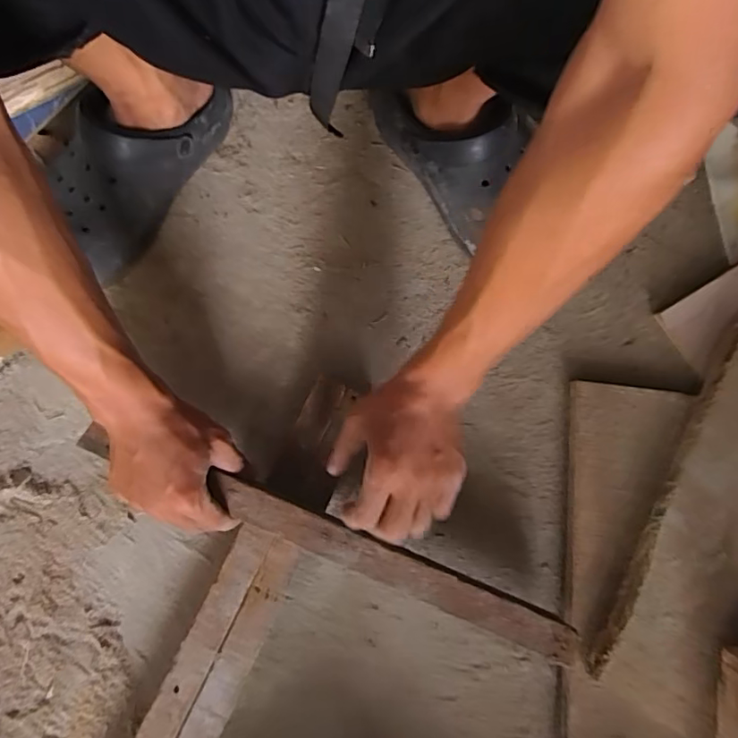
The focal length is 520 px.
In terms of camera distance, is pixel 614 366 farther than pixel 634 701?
Yes

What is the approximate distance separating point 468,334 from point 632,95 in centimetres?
16.8

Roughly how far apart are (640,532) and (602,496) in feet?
0.135

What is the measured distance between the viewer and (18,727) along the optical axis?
47.1cm

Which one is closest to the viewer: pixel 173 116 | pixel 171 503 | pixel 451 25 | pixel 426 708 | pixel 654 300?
pixel 451 25

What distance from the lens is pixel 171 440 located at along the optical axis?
0.388 metres

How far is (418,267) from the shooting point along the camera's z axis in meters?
0.554

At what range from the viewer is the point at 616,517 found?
516 millimetres

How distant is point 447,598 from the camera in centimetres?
45.3

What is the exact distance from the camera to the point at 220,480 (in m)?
0.440

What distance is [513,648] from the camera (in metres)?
0.518

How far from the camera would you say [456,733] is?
0.505 meters

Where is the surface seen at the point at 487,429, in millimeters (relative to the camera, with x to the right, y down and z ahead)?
(115, 56, 531)

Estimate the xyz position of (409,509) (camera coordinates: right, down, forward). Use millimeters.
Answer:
(29, 103, 410)

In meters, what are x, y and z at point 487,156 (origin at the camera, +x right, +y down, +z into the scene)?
(0.110, -0.202, 0.476)

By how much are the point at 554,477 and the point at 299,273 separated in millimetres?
325

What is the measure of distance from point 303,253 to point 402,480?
0.869ft

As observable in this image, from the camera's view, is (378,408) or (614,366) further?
(614,366)

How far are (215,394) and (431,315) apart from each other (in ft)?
0.771

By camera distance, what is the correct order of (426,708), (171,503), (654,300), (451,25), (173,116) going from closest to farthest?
(451,25) → (171,503) → (173,116) → (426,708) → (654,300)

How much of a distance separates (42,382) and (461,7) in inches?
19.60

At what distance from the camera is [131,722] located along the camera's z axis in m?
0.482

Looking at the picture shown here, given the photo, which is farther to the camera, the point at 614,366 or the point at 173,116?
the point at 614,366
